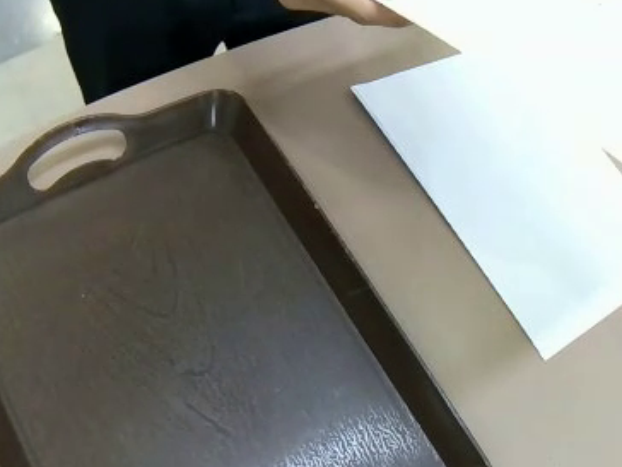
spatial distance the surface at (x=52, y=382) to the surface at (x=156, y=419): 7.9 cm
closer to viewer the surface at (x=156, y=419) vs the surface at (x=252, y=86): the surface at (x=156, y=419)
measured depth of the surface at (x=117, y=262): 44.4 cm
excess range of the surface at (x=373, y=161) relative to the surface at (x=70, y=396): 13.5 cm
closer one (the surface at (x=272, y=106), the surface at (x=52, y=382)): the surface at (x=52, y=382)
